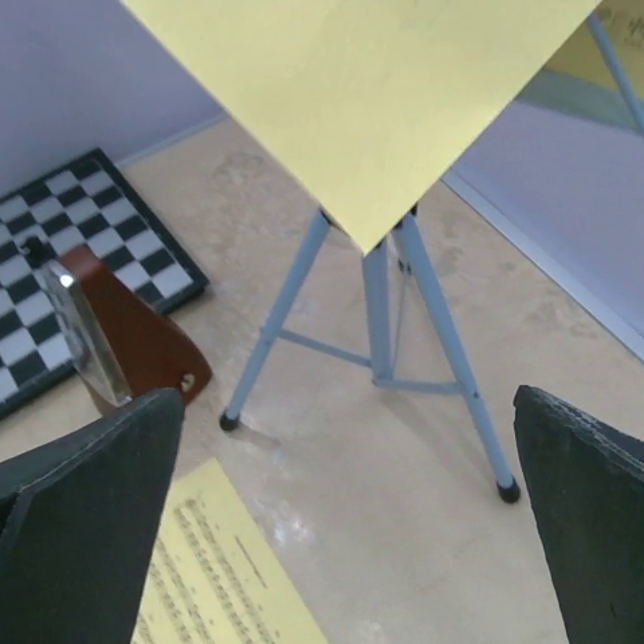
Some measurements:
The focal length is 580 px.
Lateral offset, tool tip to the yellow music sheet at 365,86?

Right: 0.5 cm.

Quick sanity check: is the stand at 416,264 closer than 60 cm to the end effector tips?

Yes.

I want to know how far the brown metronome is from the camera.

About 51.5 cm.

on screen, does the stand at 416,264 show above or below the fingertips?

Above.

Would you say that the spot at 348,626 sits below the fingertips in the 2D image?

Yes.

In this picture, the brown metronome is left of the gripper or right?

Left.

